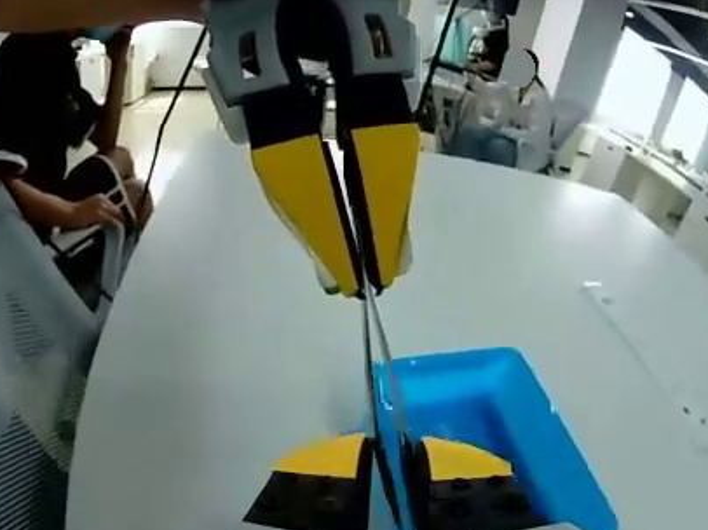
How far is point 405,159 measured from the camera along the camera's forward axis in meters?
0.10

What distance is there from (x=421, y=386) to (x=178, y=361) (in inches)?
7.36

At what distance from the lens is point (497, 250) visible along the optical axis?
1.590 ft

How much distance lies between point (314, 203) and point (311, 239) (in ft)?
0.03

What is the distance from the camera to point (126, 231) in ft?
2.50

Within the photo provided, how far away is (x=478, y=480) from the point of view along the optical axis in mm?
76

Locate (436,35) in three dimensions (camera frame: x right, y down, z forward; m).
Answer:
(0.400, -1.208, 1.633)

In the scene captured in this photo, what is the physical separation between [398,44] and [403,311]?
0.891 feet

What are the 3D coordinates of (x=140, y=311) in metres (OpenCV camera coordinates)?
(-0.193, 0.040, 0.291)

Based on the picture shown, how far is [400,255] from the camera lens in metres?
0.10

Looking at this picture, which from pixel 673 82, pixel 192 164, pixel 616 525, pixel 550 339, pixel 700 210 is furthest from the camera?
pixel 673 82

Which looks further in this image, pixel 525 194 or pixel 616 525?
pixel 525 194

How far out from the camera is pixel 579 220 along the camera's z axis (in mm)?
656

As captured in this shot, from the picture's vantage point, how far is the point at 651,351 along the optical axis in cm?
35.5

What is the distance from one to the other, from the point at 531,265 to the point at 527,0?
4.43 m

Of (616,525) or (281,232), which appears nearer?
(616,525)

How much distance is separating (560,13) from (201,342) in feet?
14.96

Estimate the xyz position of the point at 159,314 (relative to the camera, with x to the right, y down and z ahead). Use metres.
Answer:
(-0.173, 0.042, 0.293)

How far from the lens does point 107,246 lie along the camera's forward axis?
2.060ft

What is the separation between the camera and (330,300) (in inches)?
13.72

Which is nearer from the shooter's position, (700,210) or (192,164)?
(192,164)

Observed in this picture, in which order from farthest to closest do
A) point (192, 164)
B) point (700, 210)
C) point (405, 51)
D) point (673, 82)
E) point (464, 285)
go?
point (673, 82)
point (700, 210)
point (192, 164)
point (464, 285)
point (405, 51)

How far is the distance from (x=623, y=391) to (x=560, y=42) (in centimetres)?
420.5
